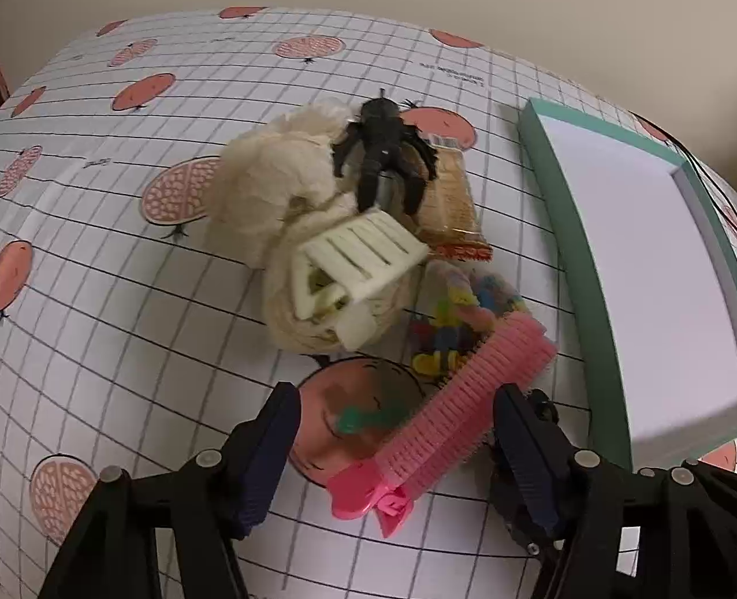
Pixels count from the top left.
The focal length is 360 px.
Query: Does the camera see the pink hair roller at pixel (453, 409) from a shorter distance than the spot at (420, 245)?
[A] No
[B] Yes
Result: [B] Yes
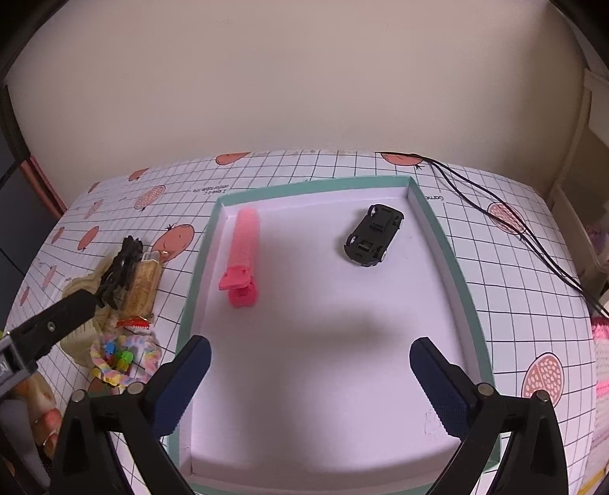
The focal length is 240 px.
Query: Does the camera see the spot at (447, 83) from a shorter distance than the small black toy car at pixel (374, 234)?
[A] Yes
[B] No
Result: [B] No
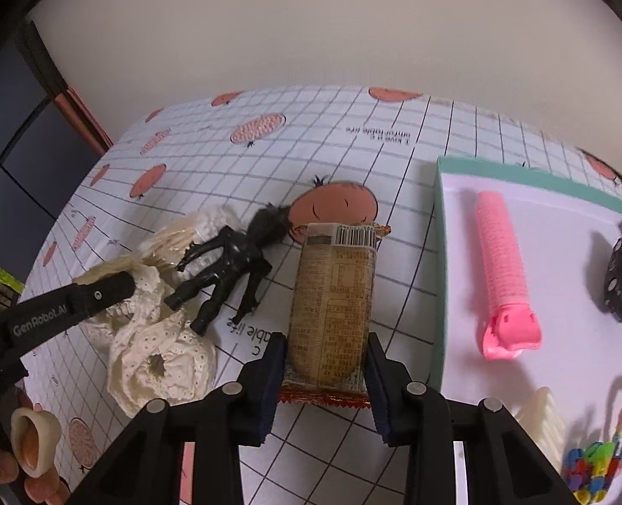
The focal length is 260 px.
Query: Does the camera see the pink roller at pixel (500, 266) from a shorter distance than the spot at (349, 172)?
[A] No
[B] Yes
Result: [B] Yes
